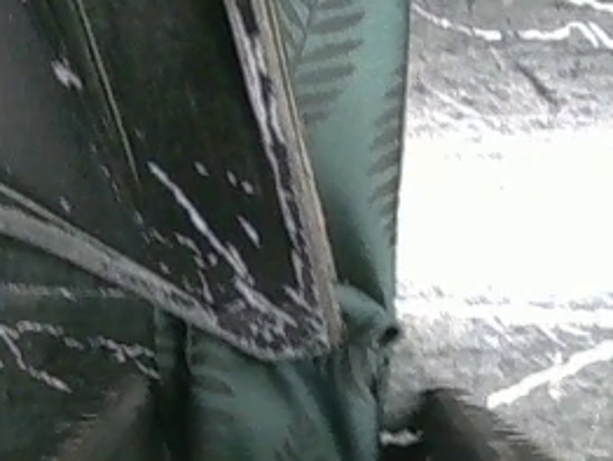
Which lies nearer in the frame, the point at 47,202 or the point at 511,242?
the point at 47,202

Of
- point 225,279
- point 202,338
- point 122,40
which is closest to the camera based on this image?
point 122,40

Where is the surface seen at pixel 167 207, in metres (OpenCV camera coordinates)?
(-0.018, -0.003, 0.120)

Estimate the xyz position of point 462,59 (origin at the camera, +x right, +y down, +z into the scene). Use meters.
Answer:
(0.026, -0.029, 0.156)

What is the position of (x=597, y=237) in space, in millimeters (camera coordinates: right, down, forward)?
(49, 1, 155)

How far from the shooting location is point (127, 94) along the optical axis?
110 millimetres

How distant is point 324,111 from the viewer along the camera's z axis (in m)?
0.154

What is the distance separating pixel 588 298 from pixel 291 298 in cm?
5.5

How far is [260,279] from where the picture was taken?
0.418 feet

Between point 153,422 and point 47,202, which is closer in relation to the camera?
point 47,202

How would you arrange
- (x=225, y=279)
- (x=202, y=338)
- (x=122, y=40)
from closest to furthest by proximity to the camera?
1. (x=122, y=40)
2. (x=225, y=279)
3. (x=202, y=338)

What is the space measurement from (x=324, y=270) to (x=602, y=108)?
0.061 meters

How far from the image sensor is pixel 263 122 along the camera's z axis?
0.111 m

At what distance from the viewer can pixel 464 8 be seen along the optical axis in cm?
15.7

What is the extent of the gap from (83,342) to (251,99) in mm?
63

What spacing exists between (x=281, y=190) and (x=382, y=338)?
4.4 centimetres

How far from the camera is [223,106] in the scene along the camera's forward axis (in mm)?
110

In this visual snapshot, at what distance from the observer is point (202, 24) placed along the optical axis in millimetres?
104

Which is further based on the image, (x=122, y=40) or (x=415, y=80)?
(x=415, y=80)

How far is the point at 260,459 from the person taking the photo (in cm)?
14.8

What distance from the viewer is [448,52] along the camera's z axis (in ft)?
0.514

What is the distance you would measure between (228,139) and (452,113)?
0.183 ft

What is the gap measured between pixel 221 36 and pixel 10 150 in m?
0.032
